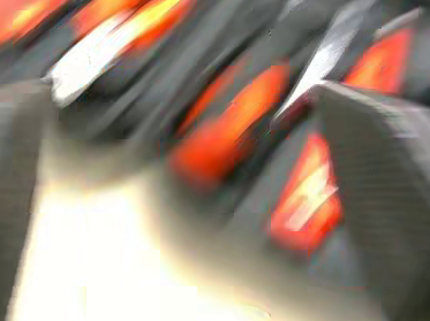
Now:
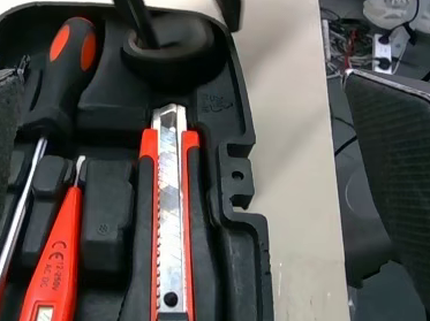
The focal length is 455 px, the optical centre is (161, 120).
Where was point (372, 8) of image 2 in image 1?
out of view
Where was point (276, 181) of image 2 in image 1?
out of view
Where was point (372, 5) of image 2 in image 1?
out of view
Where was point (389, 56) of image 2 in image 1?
out of view
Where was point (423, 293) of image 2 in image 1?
on the gripper
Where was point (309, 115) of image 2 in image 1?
out of view
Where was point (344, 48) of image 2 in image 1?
out of view
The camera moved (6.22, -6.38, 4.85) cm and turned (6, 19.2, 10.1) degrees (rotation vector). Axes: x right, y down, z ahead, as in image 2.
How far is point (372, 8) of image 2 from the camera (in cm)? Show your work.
Match in image 1: out of view, so can't triangulate
Depth: about 131.6 cm
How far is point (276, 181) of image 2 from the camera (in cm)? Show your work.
Match in image 1: out of view, so can't triangulate
Depth: about 23.5 cm
